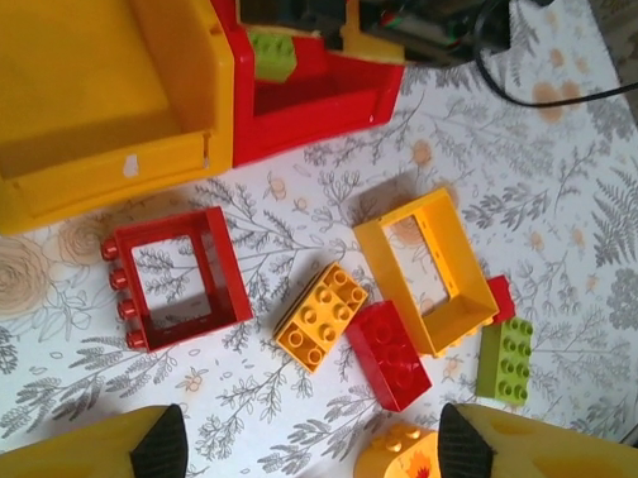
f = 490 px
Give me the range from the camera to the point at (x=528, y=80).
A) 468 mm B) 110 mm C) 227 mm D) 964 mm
A)
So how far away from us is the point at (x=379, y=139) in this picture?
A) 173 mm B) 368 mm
B)
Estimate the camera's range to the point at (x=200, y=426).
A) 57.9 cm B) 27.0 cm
B)
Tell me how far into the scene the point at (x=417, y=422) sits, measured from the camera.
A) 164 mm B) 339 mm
B)
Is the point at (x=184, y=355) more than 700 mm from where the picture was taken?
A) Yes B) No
B)
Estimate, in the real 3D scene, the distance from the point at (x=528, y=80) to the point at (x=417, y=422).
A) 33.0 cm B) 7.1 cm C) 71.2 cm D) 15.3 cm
A)
